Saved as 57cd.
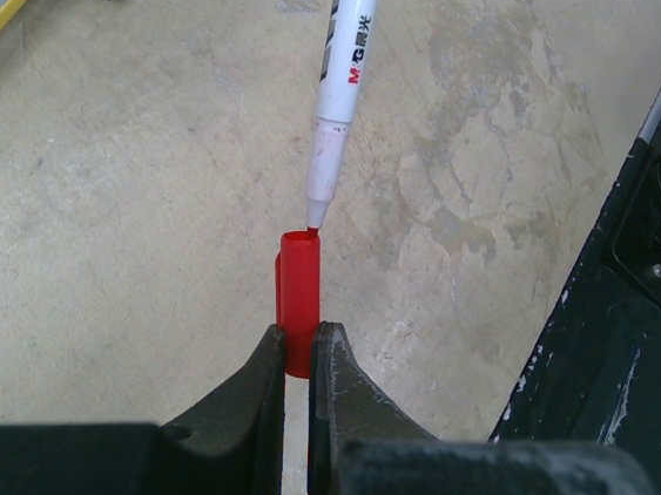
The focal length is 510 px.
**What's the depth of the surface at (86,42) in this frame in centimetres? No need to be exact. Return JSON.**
{"value_cm": 25}

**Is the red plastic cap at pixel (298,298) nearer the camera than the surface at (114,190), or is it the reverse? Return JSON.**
{"value": "red plastic cap at pixel (298,298)"}

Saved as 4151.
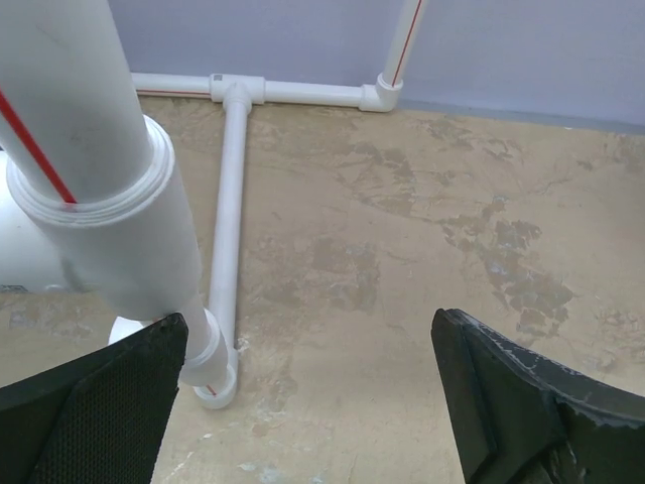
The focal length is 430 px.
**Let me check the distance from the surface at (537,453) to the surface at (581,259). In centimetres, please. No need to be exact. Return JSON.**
{"value_cm": 51}

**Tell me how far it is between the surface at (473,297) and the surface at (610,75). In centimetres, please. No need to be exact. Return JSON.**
{"value_cm": 40}

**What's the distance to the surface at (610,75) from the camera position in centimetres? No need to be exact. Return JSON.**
{"value_cm": 59}

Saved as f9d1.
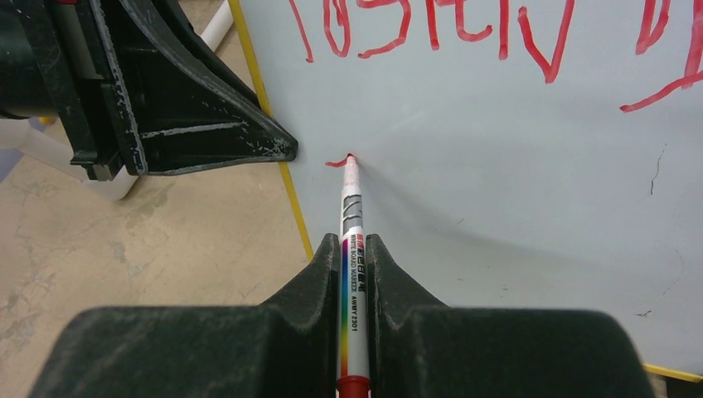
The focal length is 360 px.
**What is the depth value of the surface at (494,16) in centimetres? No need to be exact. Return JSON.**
{"value_cm": 14}

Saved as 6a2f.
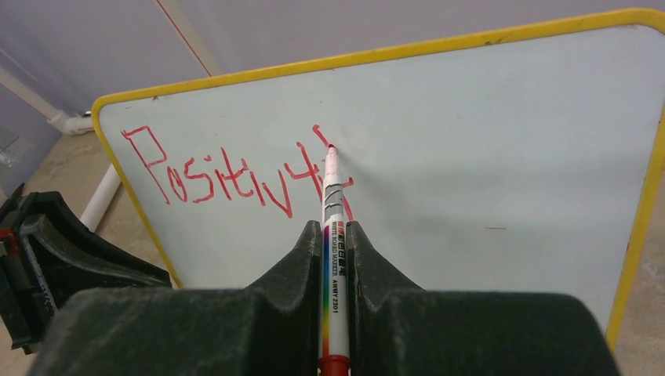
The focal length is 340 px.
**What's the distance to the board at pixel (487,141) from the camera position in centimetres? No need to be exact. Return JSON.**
{"value_cm": 18}

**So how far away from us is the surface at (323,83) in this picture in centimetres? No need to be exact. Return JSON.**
{"value_cm": 19}

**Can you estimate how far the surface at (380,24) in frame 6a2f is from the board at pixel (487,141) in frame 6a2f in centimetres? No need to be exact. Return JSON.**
{"value_cm": 36}

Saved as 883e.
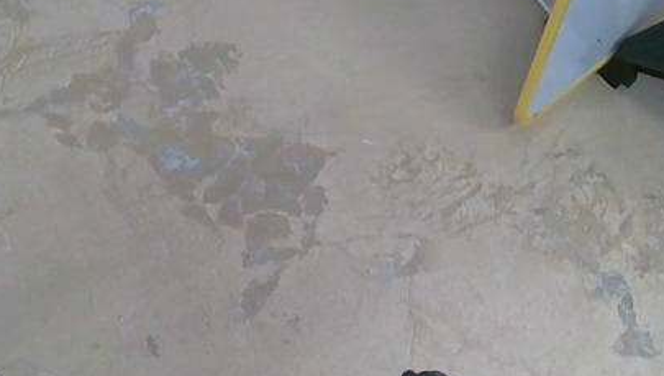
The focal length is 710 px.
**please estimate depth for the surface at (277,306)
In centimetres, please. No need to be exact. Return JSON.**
{"value_cm": 38}

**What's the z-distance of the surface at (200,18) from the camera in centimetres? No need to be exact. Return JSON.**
{"value_cm": 45}

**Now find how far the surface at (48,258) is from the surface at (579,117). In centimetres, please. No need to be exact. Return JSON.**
{"value_cm": 37}

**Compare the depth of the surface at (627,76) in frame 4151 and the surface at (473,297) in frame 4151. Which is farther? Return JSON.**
{"value": "surface at (627,76) in frame 4151"}

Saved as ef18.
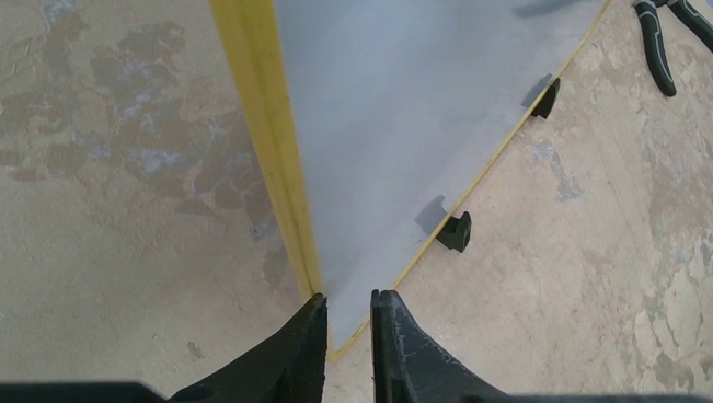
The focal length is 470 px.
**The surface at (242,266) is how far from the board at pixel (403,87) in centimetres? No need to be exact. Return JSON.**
{"value_cm": 17}

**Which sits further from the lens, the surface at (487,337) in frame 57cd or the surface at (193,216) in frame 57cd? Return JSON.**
{"value": "surface at (487,337) in frame 57cd"}

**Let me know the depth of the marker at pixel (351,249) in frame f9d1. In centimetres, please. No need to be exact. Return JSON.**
{"value_cm": 12}

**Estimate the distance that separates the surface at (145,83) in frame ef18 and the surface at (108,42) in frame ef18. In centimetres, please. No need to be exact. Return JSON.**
{"value_cm": 3}

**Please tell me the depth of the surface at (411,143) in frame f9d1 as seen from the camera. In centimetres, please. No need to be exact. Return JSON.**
{"value_cm": 18}

